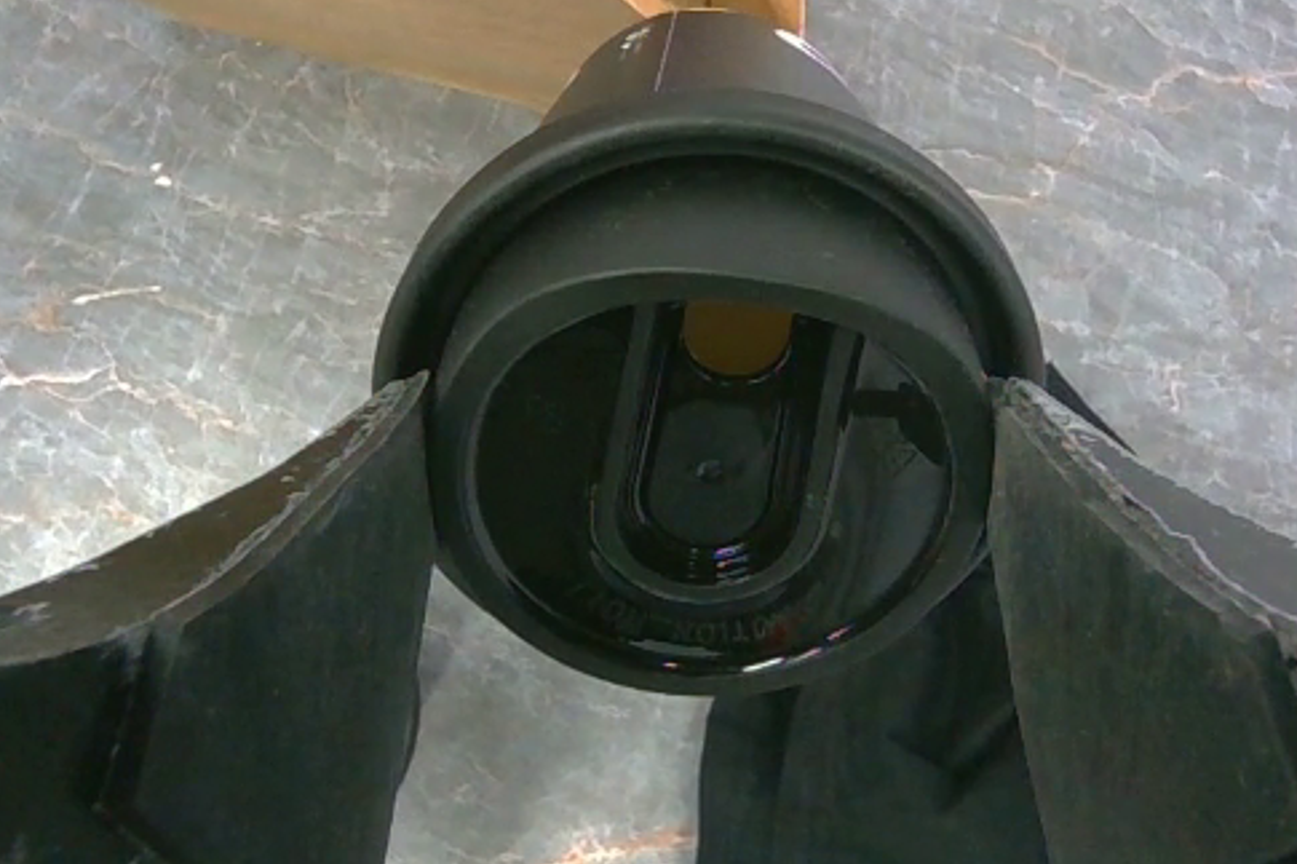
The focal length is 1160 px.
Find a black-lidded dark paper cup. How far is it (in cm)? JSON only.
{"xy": [710, 405], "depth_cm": 14.4}
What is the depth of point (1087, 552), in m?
0.10
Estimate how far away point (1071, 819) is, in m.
0.11
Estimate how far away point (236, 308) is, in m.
0.48
